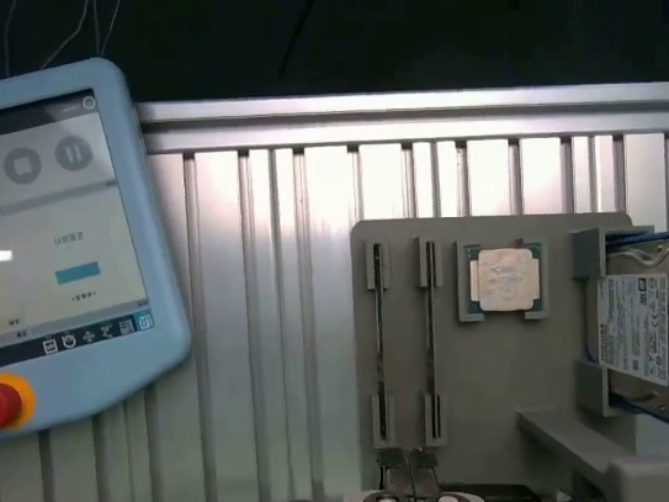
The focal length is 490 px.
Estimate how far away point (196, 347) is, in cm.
35.5
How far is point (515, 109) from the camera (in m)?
0.361
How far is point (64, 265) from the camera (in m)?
0.320
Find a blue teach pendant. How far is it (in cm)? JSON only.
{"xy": [58, 236], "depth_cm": 32.0}
